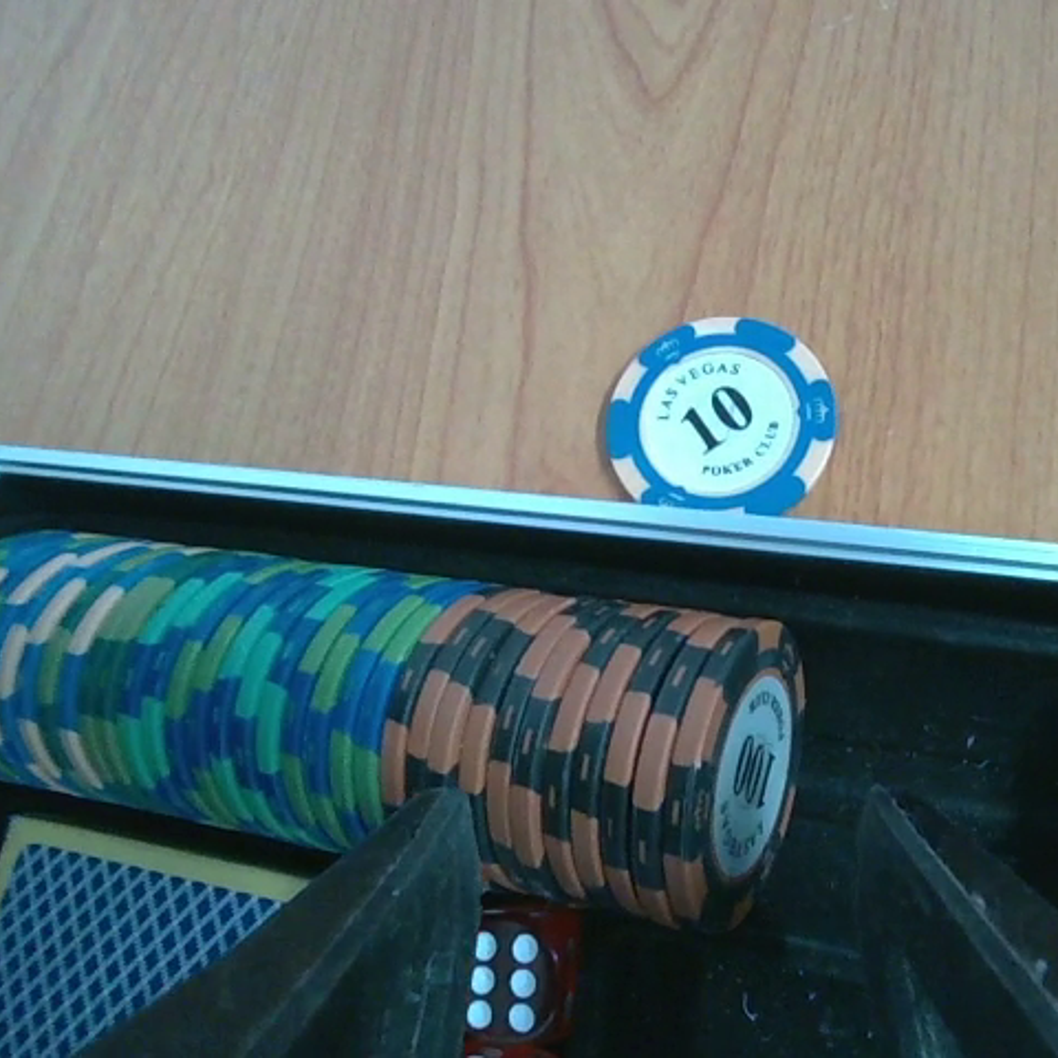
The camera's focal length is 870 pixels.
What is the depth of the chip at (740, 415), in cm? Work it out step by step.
Real span ≈ 4.0 cm
Edges: (610, 403), (836, 424)
Span in pixels = √((836 − 610)² + (424 − 403)²) = 227 px
Depth = focal length × real span ÷ span in pixels = 870 × 4.0 ÷ 227 = 15.3 cm
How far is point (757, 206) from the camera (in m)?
0.163
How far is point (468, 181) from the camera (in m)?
0.178
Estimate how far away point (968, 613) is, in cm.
11.3
